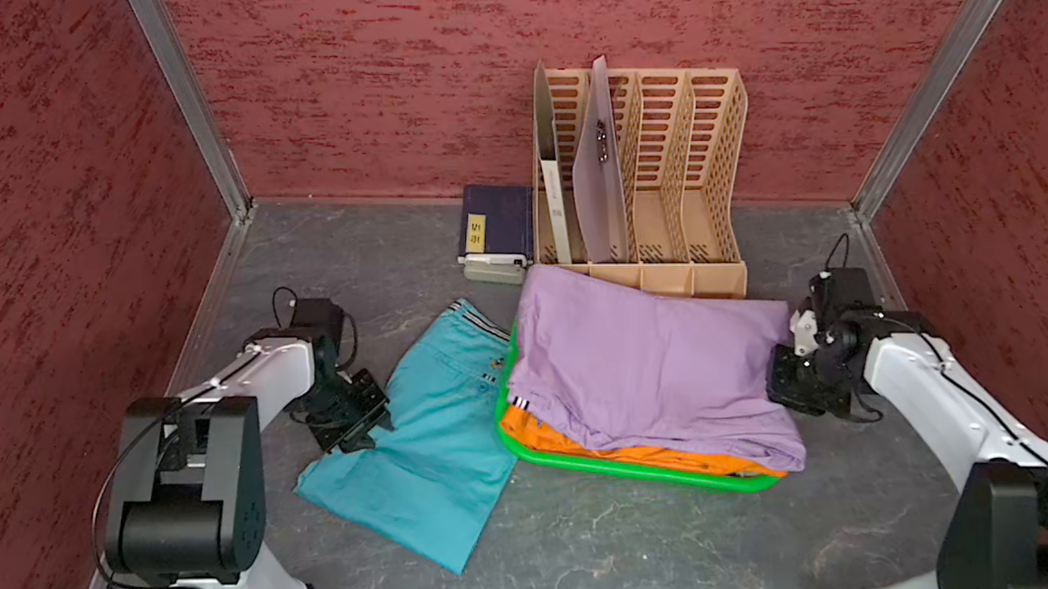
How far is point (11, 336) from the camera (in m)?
0.717
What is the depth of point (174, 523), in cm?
46.2
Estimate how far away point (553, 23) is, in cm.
98.4
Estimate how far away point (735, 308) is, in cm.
93.0
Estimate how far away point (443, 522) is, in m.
0.843
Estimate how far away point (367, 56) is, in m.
1.028
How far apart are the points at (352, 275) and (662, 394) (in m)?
0.565
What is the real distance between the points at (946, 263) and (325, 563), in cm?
102.9
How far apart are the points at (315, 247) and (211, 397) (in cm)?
67.6
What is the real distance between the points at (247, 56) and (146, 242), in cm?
32.4
